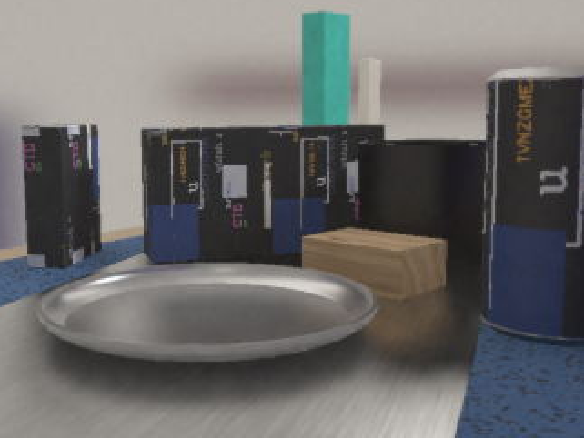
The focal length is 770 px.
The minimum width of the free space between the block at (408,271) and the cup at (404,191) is 0.007 m.
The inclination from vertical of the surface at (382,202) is 2°.
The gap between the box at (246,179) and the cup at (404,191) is 0.015 m.
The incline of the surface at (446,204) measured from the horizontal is 88°.
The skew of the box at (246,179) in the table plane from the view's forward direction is 68°.
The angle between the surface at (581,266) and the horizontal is 90°.
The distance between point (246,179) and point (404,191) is 0.118 m.
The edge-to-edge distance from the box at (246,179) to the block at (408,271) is 0.063 m.
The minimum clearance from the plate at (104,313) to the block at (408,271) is 0.018 m.
